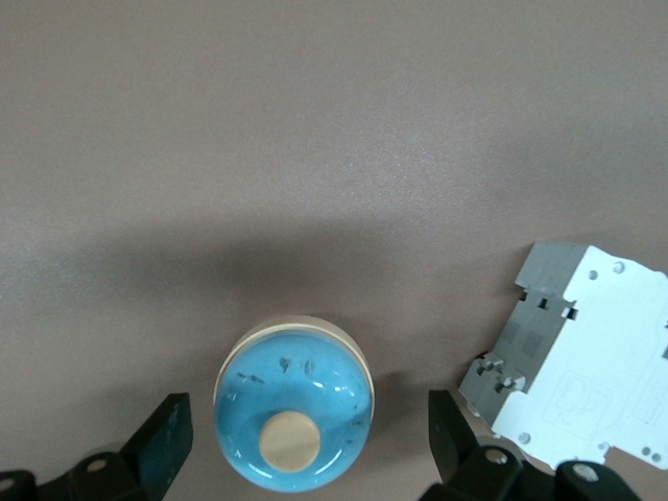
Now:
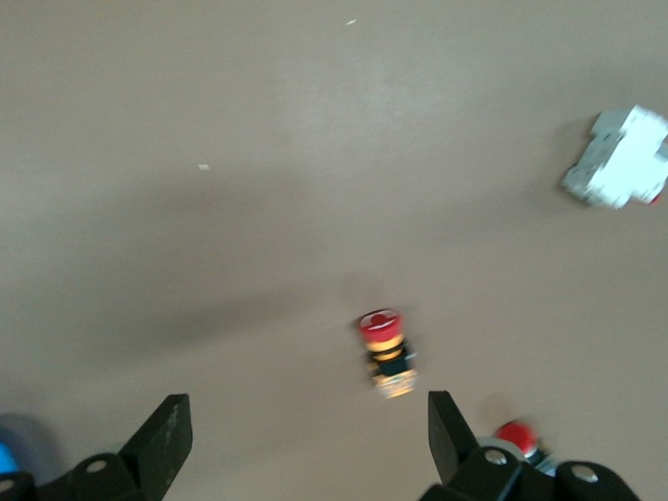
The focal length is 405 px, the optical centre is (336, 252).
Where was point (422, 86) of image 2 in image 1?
[115, 190]
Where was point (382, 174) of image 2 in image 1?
[37, 370]
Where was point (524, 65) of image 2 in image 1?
[345, 146]
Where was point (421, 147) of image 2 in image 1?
[121, 315]
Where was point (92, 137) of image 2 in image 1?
out of view
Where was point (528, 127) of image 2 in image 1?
[366, 275]
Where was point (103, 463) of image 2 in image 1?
on the gripper
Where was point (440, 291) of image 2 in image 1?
out of view
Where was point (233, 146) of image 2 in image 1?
out of view
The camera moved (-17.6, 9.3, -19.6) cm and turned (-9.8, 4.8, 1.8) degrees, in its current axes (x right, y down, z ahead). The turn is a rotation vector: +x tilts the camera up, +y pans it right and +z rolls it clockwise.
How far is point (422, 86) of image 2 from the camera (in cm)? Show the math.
In image 1: (115, 190)
Lens distortion: small
Without the rotation = (115, 190) rotated by (9.8, -4.8, -1.8) degrees = (55, 119)
Shift in x = 55 − 422 = -367 px
Pixels from centre = 55 − 336 = -281 px
Depth = (focal length × move right − pixels from centre × move ahead) ÷ shift = (405 × (-17.6) − (-281) × (-19.6)) ÷ (-367) = (-7128 − 5507.6) ÷ (-367) = -12635.6 ÷ (-367) = 34.4 cm
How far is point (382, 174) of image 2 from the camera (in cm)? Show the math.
In image 1: (37, 370)
Lens distortion: small
Without the rotation = (37, 370) rotated by (9.8, -4.8, -1.8) degrees = (-3, 313)
Shift in x = -3 − 382 = -385 px
Pixels from centre = -3 − 336 = -339 px
Depth = (focal length × move right − pixels from centre × move ahead) ÷ shift = (405 × (-17.6) − (-339) × (-19.6)) ÷ (-385) = (-7128 − 6644.4) ÷ (-385) = -13772.4 ÷ (-385) = 35.8 cm
